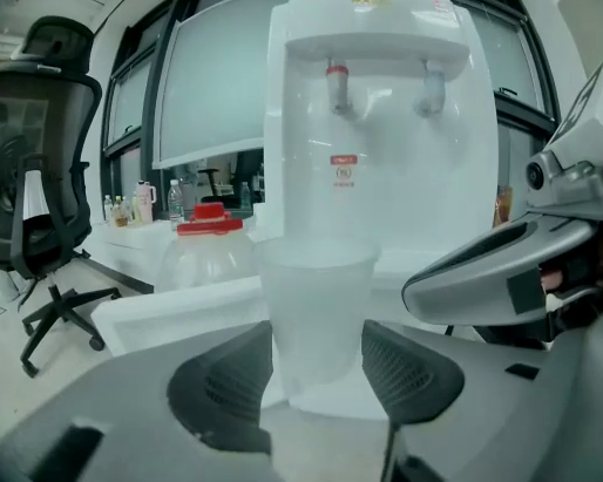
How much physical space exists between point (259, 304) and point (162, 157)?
4.319 ft

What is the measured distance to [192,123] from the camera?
0.872 m

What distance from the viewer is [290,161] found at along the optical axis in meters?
0.209

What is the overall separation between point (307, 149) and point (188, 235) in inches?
8.81

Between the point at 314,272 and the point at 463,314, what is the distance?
0.250 feet

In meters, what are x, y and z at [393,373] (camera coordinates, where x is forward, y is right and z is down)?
(0.074, 0.047, 0.071)

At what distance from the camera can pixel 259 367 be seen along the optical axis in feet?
0.316

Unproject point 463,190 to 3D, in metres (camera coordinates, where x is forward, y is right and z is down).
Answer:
(0.169, 0.207, -0.064)

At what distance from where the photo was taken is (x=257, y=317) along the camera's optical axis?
298mm

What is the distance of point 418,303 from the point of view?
0.086m

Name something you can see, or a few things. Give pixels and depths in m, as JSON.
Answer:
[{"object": "cup", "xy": [314, 307], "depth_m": 0.087}]

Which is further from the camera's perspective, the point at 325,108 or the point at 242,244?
the point at 242,244

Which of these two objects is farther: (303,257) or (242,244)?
(242,244)

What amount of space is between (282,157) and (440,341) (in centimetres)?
22.6

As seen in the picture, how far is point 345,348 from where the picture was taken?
9.8 centimetres

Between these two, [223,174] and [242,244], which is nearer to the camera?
[242,244]

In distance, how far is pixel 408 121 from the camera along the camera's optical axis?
0.567 ft

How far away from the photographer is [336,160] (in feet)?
0.705
